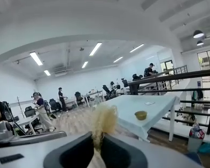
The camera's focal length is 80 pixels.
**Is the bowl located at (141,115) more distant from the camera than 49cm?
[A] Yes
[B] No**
[A] Yes

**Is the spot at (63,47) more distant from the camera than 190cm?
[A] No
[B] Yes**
[B] Yes

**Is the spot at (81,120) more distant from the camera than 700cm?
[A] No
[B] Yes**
[A] No

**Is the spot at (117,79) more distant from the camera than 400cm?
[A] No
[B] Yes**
[B] Yes

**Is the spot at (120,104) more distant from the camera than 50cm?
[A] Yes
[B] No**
[A] Yes

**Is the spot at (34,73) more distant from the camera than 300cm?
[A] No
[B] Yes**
[B] Yes

